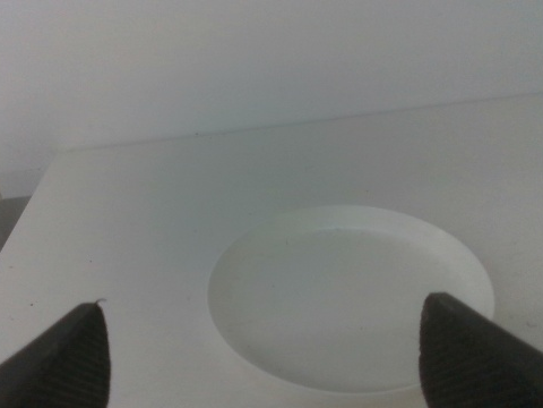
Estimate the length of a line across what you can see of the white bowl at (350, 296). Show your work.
Real size ~ 17.8 cm
Edge pixels: (207, 299), (493, 299)
Size in the image = 493 - 207 = 286 px
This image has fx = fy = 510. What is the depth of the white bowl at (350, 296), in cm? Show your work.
Distance from the camera = focal length * real size / size in the image = 510 * 17.8 / 286 = 31.7 cm
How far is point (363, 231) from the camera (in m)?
0.406
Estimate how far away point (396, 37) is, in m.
0.575
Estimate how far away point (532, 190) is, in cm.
43.6
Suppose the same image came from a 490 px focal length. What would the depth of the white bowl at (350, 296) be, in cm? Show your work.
Distance from the camera = focal length * real size / size in the image = 490 * 17.8 / 286 = 30.5 cm
